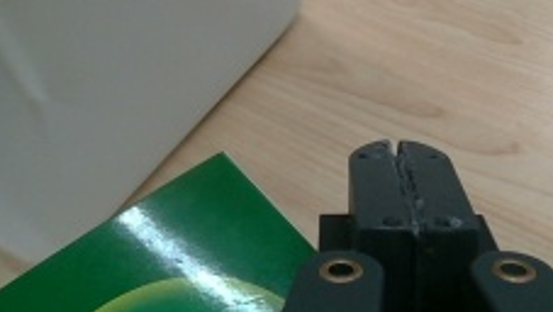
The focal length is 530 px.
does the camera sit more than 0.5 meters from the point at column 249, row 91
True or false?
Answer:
false
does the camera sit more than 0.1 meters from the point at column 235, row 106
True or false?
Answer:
true
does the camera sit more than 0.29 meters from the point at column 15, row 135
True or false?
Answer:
false
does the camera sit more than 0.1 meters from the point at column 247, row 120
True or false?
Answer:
true
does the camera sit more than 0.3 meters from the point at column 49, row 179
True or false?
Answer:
false
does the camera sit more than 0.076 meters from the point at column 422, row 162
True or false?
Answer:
true
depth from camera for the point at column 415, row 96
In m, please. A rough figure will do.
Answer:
0.22 meters
